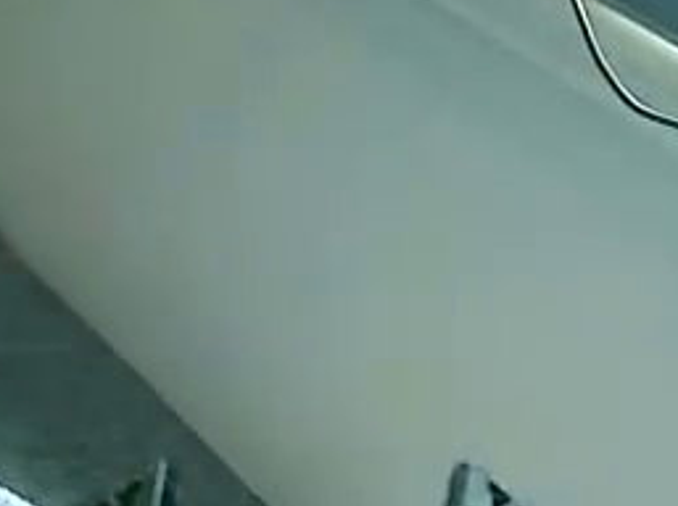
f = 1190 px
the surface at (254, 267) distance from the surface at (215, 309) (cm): 3.5
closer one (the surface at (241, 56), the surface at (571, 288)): surface at (571, 288)
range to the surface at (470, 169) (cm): 45.4
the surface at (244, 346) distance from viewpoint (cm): 54.4
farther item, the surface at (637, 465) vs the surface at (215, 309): surface at (215, 309)
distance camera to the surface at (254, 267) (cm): 53.3
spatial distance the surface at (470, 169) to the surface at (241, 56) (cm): 12.4
